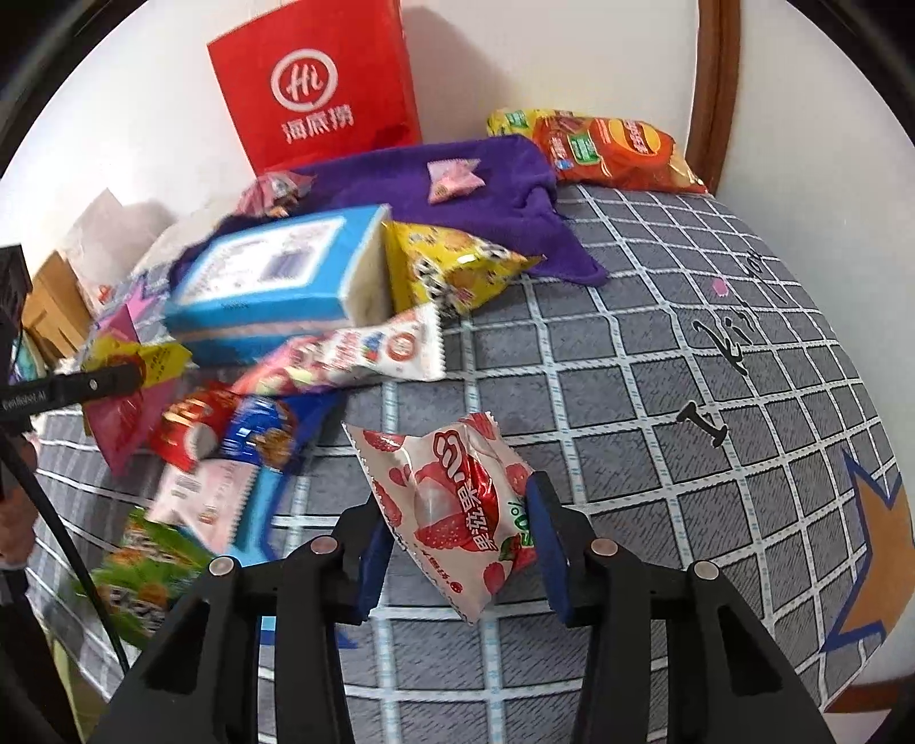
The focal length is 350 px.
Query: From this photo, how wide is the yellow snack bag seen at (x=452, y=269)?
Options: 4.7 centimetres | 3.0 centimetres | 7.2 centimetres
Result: 4.7 centimetres
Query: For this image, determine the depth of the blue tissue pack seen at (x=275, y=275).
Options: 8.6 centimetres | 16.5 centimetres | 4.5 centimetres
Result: 16.5 centimetres
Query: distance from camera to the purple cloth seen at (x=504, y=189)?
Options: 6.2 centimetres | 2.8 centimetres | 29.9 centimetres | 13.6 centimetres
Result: 29.9 centimetres
